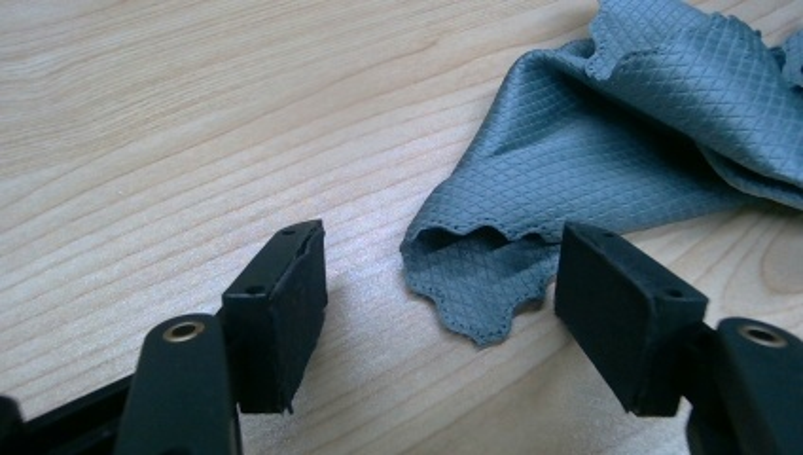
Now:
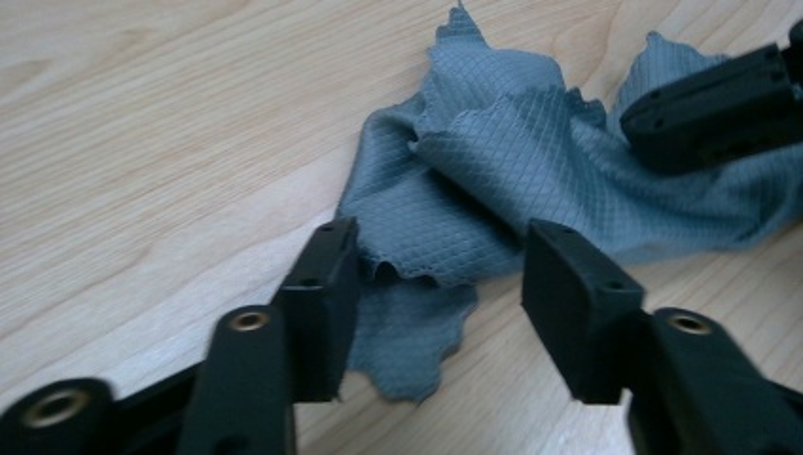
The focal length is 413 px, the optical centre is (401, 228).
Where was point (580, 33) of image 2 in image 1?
out of view
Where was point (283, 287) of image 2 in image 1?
on the gripper
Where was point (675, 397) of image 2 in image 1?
on the gripper
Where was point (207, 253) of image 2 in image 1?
[479, 48]
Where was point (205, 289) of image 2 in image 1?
[481, 67]
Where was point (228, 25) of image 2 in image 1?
out of view
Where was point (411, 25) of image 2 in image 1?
out of view
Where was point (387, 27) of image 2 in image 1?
out of view
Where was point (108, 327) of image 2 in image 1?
[414, 80]
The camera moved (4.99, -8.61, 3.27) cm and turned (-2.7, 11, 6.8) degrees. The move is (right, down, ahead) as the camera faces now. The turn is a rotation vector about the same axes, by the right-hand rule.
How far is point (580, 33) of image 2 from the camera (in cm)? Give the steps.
Same point in image 1: out of view, so can't triangulate
Depth by eye ≈ 19.7 cm
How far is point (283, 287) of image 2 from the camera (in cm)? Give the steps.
Same point in image 1: it moves with the camera, so can't triangulate
Depth by eye ≈ 7.1 cm
